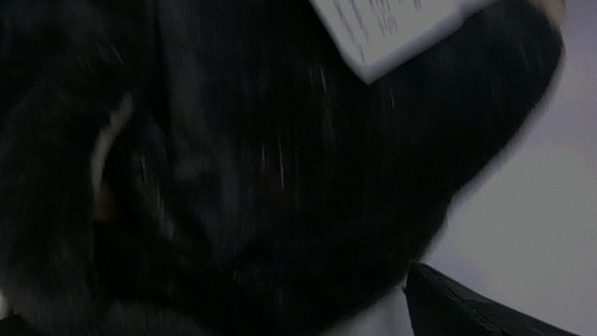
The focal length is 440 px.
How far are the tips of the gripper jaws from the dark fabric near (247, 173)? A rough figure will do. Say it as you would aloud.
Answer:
Five centimetres
